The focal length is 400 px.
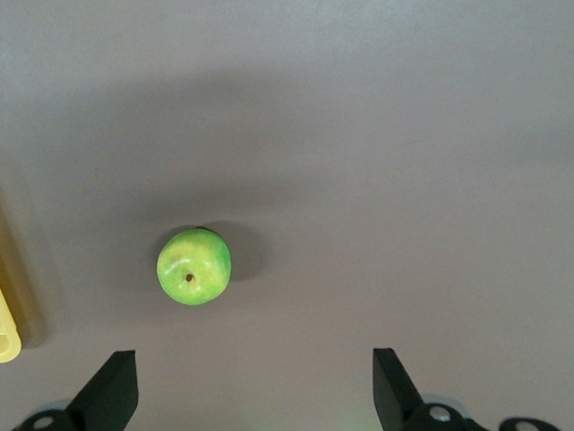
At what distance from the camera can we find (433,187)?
452 millimetres

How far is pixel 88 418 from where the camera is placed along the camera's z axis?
114mm

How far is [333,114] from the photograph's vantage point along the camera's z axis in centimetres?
42.0

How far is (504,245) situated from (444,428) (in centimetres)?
44.2

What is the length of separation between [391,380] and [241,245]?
1.208 ft

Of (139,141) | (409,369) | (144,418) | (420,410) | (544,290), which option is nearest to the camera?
(420,410)

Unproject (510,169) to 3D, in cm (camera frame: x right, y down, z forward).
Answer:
(24.7, -5.1, 44.4)

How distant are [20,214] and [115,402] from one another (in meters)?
0.428

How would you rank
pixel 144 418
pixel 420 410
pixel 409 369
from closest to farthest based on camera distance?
pixel 420 410, pixel 409 369, pixel 144 418

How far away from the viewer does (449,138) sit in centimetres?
43.0

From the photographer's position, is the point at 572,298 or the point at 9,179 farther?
the point at 572,298

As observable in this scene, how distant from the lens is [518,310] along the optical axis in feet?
1.703

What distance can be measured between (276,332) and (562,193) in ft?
1.247

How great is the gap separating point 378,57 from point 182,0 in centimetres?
19.8

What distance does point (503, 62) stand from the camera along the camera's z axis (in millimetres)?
399

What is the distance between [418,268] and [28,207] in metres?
0.471

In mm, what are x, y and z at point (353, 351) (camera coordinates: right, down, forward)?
(90, 184, 546)

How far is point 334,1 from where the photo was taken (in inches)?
14.83

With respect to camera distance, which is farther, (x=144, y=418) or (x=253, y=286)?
(x=144, y=418)

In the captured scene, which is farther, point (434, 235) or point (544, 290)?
point (544, 290)

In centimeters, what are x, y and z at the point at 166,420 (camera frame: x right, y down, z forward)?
(-18.1, 30.8, 60.1)

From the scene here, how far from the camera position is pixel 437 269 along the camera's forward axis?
495 millimetres

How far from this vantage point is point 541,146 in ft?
1.421
